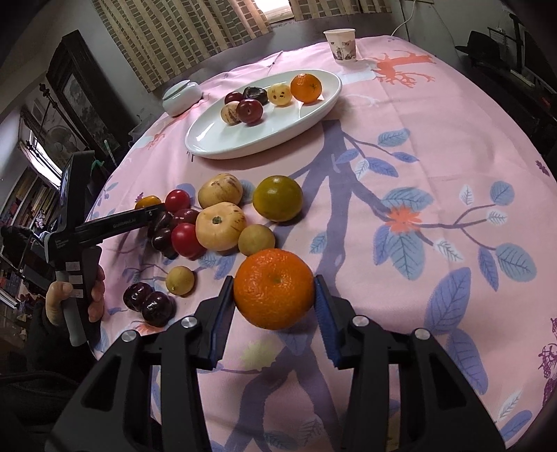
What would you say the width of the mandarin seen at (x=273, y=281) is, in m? About 0.043 meters
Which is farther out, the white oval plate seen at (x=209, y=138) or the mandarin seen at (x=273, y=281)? The white oval plate
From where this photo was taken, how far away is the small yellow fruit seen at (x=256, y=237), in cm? About 15.8 centimeters
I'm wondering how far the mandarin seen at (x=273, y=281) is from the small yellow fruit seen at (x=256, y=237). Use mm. About 56 millimeters
